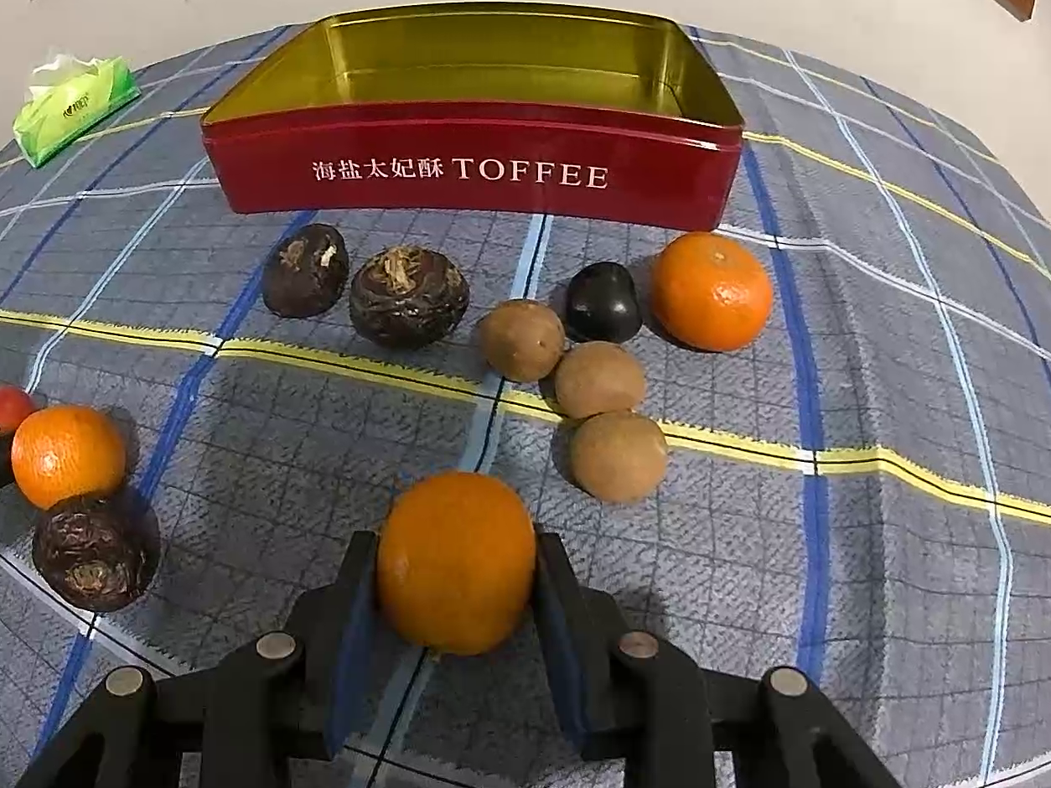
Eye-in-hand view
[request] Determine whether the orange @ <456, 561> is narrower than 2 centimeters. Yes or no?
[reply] no
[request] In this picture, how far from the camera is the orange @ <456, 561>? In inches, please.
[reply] 3.9 inches
